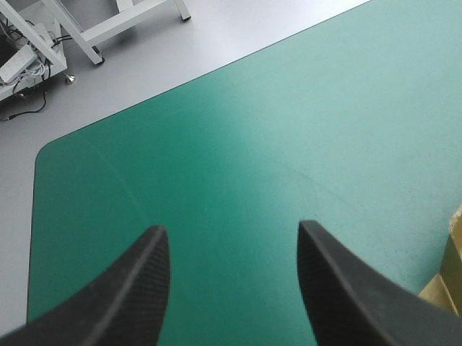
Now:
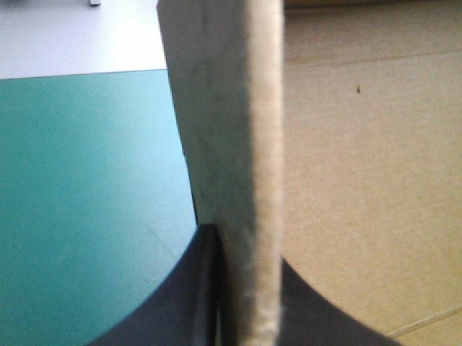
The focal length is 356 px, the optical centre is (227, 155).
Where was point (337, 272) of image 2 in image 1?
out of view
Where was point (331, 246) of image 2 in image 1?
out of view
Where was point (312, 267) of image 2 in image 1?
out of view
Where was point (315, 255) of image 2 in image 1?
out of view
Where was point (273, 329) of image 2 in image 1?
moved
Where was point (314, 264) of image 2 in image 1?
out of view
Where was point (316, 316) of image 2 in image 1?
on the gripper
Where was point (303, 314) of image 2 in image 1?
on the gripper
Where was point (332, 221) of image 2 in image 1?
out of view
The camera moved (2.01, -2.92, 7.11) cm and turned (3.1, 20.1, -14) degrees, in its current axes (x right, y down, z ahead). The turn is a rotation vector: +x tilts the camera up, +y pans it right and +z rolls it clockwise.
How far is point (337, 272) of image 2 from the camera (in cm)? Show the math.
Match in image 1: out of view, so can't triangulate
Depth ≈ 17.8 cm
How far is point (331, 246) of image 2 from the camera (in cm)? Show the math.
Match in image 1: out of view, so can't triangulate
Depth ≈ 17.4 cm
